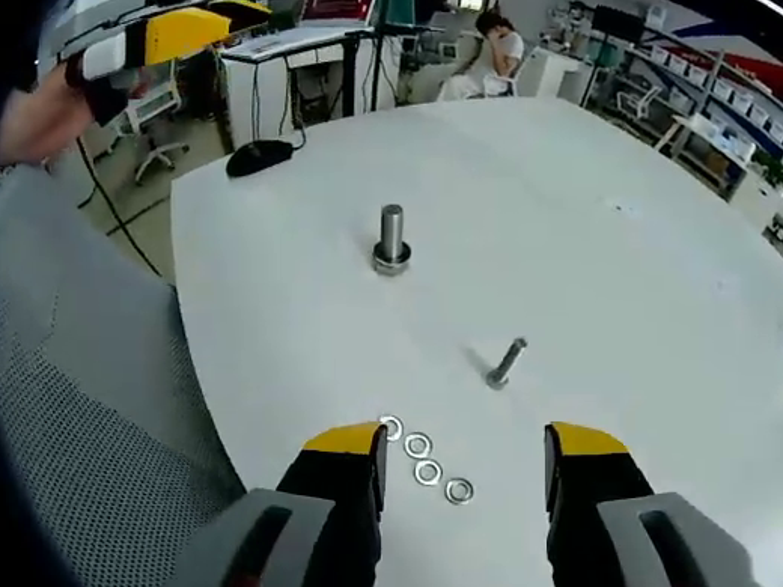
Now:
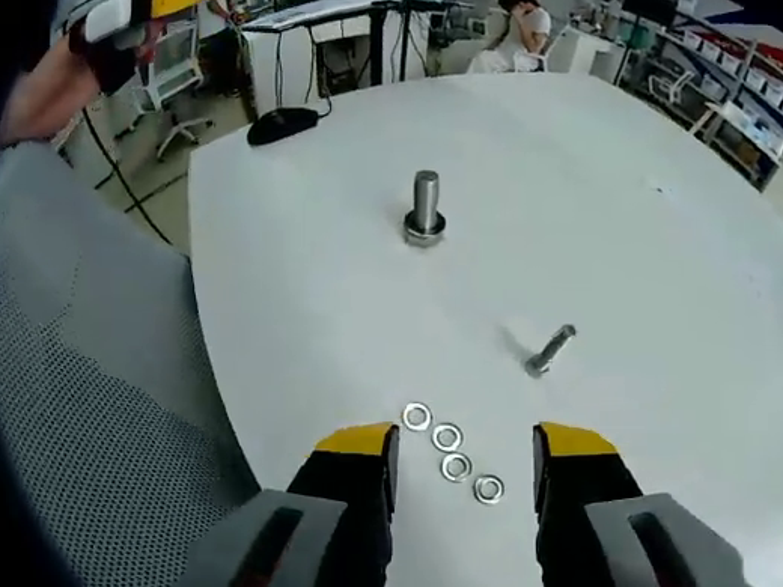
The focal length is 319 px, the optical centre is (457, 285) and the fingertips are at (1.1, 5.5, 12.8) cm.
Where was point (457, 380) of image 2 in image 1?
[424, 394]
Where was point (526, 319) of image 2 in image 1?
[487, 337]
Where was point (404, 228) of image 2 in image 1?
[372, 257]
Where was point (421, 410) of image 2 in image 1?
[393, 422]
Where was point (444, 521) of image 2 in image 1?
[420, 523]
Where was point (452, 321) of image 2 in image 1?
[418, 341]
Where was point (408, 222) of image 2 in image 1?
[377, 251]
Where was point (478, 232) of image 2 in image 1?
[443, 257]
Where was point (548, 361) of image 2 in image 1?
[506, 373]
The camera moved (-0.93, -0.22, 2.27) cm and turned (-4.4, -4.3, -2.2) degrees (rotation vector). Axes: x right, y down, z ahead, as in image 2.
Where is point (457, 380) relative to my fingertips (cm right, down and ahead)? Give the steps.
Same point in image 1: (424, 394)
Lens distortion: too large to triangulate
Estimated depth ≈ 21.3 cm
Right of the camera ≈ 0.0 cm
Down from the camera ≈ 6.5 cm
From the fingertips = (right, down, depth) − fingertips = (0.0, 6.5, 21.3) − (1.1, 5.5, 12.8) = (-1.1, 1.0, 8.5) cm
Between the fingers? no
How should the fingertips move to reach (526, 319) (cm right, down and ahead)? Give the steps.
Same point in image 1: (487, 337)
Lens distortion: small
Corrected for the turn = (487, 337) rotated by (4.4, 4.3, 2.2) degrees = (509, 314)
Parallax in x = 509 − 526 = -17 px
Pixels from centre = 509 − 457 = 52 px
Depth = (focal length × move right − pixels from centre × move ahead) / parallax = (319 × (-0.93) − 52 × 2.27) / (-17) = (-296.67 − 118.04) / (-17) = -414.71 / (-17) = 24.4 cm
Right of the camera ≈ 5.4 cm
Down from the camera ≈ 2.7 cm
From the fingertips = (right, down, depth) − fingertips = (5.4, 2.7, 24.4) − (1.1, 5.5, 12.8) = (4.3, -2.8, 11.6) cm
Between the fingers? no
